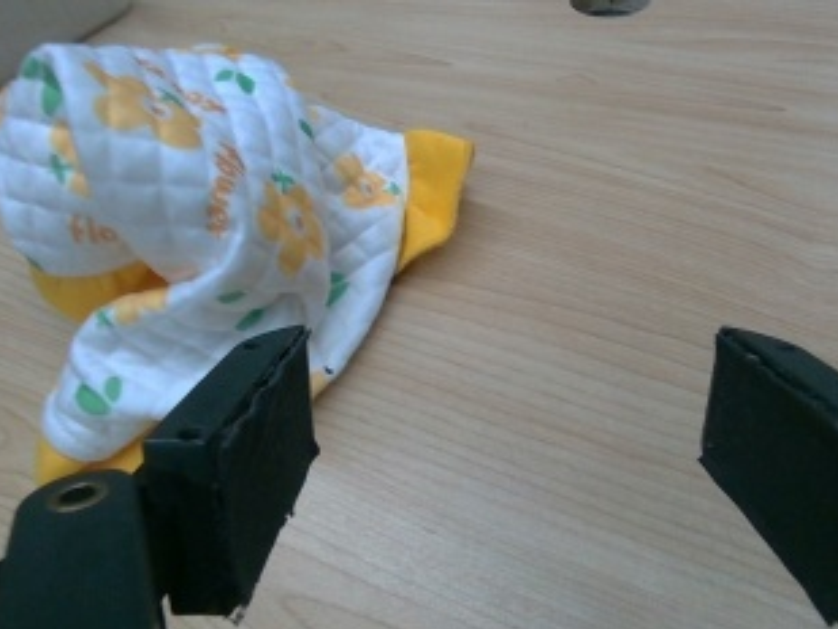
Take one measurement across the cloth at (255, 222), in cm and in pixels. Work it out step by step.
Actual span ≈ 15.1 cm
Opposite edges: (30, 268), (463, 180)
Span in the image = sqrt((463 - 30)^2 + (268 - 180)^2) = 442 px
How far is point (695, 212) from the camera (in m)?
0.24
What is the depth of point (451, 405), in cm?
19.5
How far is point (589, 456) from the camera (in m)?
0.18
